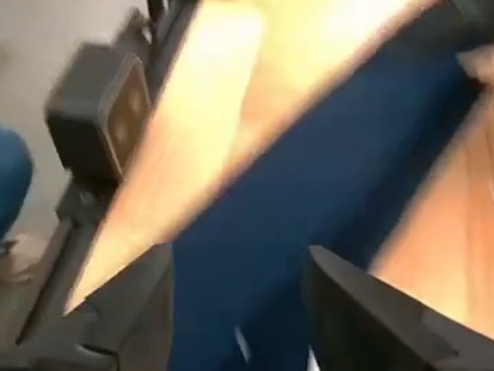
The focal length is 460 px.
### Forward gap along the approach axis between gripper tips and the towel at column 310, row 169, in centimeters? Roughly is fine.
11 cm

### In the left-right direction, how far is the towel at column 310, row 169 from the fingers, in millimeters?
Right 43 mm

